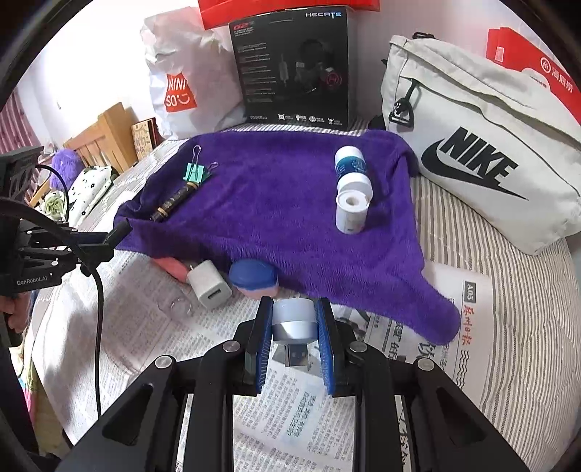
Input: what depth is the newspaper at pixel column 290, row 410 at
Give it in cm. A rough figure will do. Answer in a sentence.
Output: In camera coordinates, the newspaper at pixel column 290, row 410 has a depth of 13 centimetres.
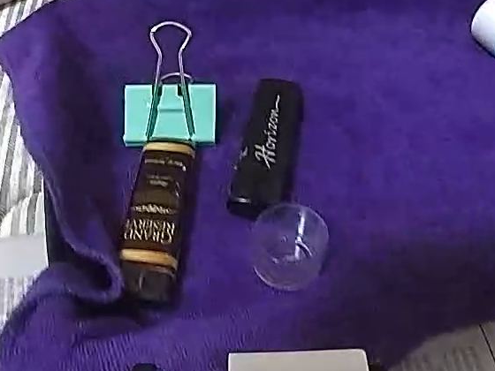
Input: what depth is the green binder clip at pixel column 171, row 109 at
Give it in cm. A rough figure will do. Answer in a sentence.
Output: In camera coordinates, the green binder clip at pixel column 171, row 109 has a depth of 23 centimetres.
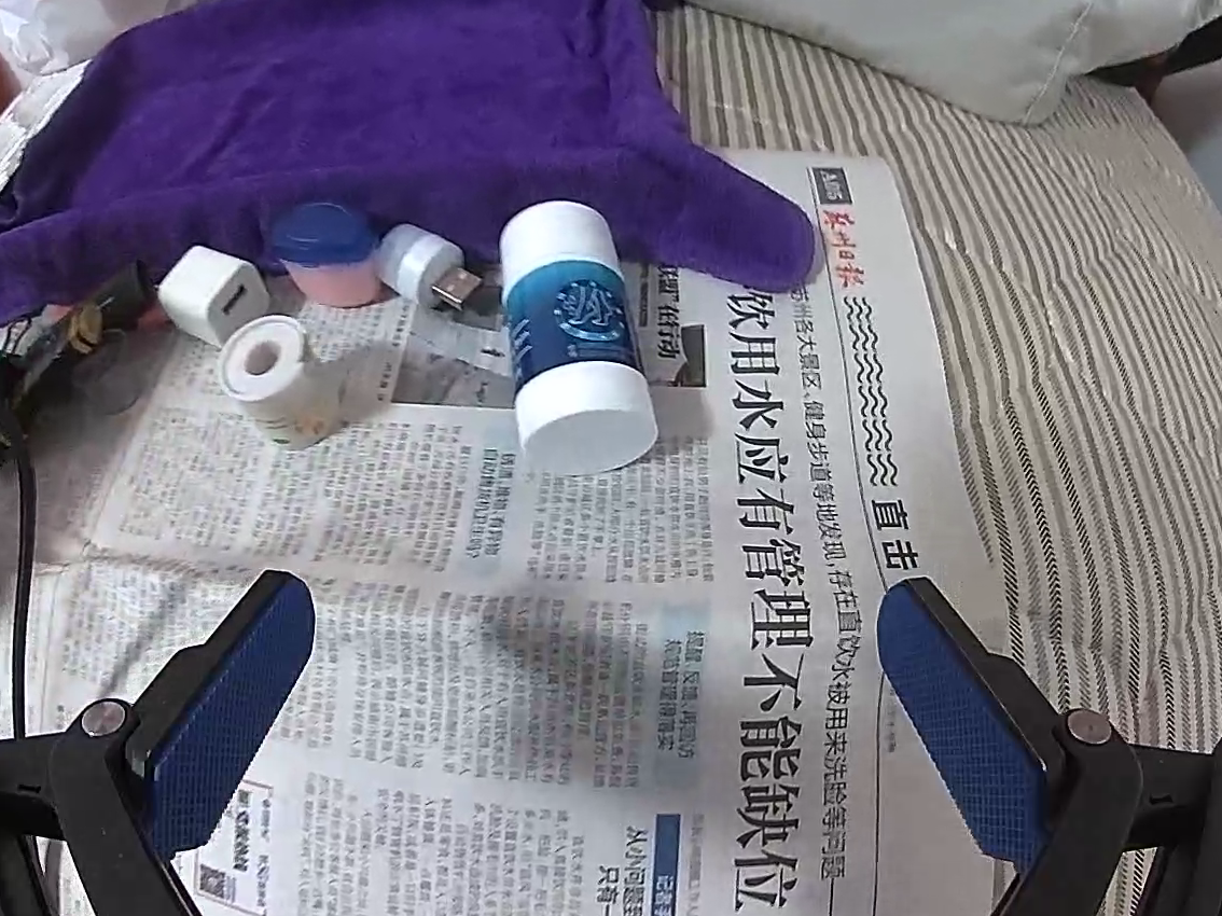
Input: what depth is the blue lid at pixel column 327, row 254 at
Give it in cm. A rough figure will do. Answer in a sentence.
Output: In camera coordinates, the blue lid at pixel column 327, row 254 has a depth of 20 centimetres.
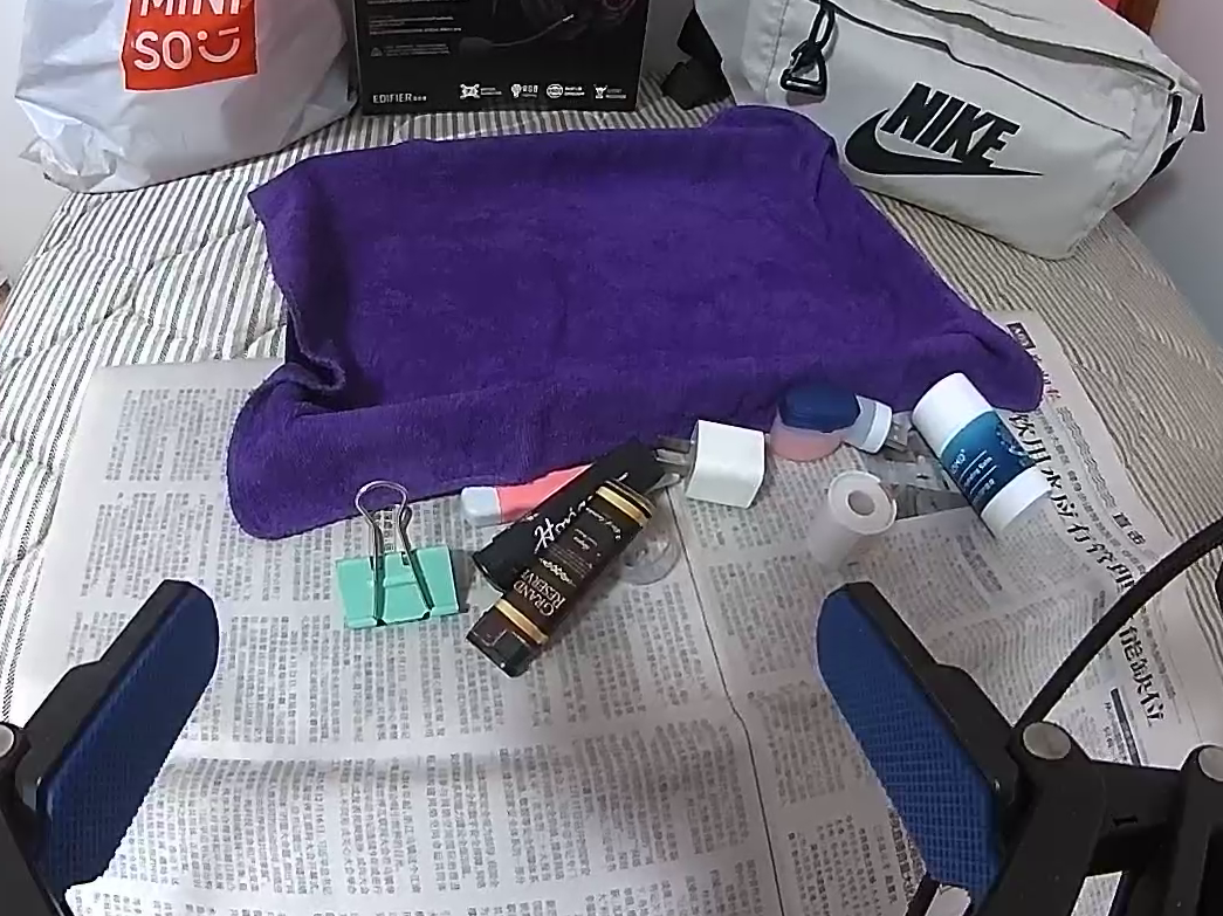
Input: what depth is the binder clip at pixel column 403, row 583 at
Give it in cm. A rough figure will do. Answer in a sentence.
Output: In camera coordinates, the binder clip at pixel column 403, row 583 has a depth of 25 centimetres.
